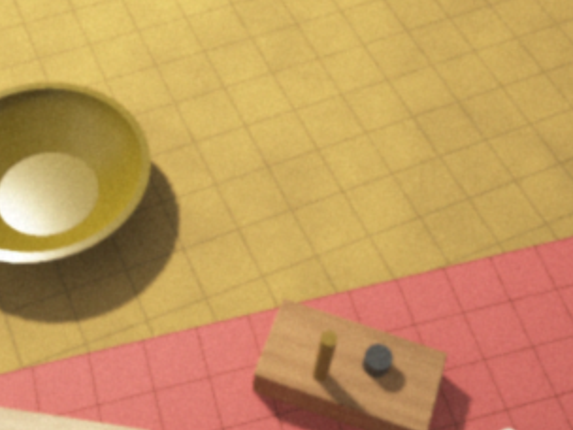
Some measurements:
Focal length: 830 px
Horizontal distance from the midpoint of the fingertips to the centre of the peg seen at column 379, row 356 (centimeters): 13
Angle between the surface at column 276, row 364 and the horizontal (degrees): 0
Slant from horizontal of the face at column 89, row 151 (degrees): 35
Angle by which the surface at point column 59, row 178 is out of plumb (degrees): 90
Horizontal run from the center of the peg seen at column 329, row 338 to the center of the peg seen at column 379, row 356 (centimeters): 3
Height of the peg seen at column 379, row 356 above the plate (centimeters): 1
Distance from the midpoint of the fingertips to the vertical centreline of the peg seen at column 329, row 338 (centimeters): 12
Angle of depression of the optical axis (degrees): 57
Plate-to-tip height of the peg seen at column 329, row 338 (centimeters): 4
